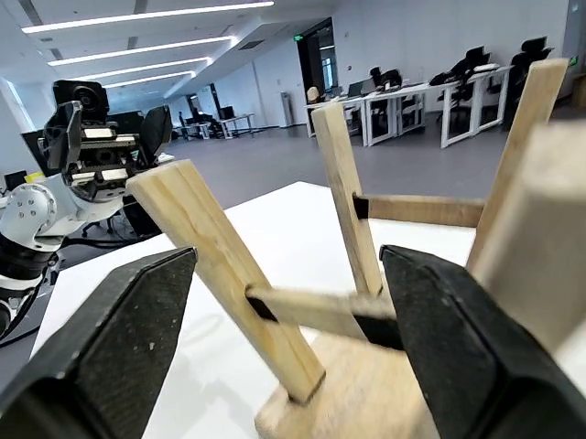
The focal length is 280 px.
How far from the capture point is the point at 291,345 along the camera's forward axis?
22.1 centimetres

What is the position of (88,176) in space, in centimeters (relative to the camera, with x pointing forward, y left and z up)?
(25.3, 18.2, 5.5)

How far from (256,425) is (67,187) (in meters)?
0.286

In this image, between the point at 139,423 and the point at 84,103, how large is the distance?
1.021 ft

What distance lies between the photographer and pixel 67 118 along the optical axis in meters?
0.231

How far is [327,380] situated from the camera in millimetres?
248

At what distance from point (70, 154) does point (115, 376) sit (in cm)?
24.7

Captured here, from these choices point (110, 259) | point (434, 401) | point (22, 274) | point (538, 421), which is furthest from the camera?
point (110, 259)

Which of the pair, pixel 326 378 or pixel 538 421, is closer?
pixel 538 421

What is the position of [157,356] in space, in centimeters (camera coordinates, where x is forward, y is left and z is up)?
(7.3, 3.4, -3.1)

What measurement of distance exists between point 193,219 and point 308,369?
0.159 metres

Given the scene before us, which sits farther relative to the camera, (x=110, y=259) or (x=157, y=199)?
(x=110, y=259)

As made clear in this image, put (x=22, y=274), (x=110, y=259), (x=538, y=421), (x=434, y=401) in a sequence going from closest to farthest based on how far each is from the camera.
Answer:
(x=538, y=421)
(x=434, y=401)
(x=22, y=274)
(x=110, y=259)

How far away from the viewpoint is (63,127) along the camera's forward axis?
23.5 cm

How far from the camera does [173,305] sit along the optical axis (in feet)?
0.274

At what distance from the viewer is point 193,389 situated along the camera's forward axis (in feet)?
0.977

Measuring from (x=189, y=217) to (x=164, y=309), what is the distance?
9.3 cm

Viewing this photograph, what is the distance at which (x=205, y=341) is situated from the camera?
0.356 meters

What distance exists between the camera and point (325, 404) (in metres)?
0.229

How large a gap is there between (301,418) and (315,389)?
0.026 m

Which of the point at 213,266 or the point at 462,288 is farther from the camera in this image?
the point at 213,266

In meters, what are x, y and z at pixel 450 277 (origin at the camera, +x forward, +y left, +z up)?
(0.065, -0.037, -0.009)

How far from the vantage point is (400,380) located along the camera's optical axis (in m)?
0.235
